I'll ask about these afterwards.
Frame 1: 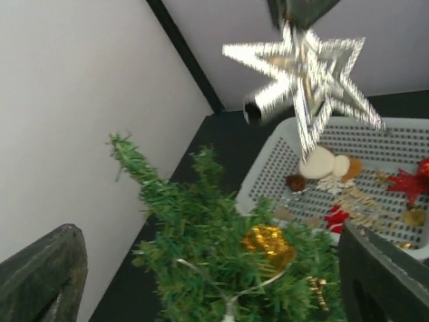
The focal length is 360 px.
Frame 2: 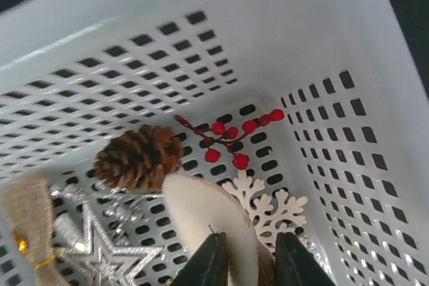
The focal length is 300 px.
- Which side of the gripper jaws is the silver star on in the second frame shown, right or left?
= left
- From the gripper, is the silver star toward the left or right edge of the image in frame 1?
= right
